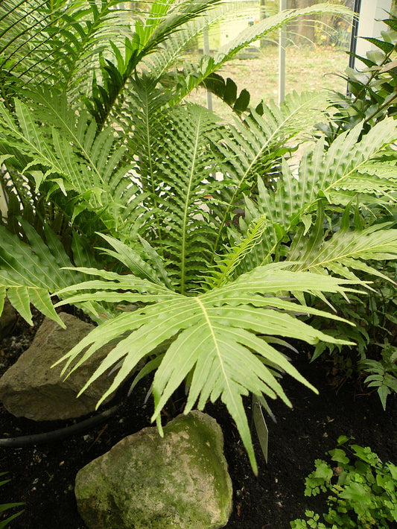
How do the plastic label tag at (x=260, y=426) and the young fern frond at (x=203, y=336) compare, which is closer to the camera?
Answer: young fern frond
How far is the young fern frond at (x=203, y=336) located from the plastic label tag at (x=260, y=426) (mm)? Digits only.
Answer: 238
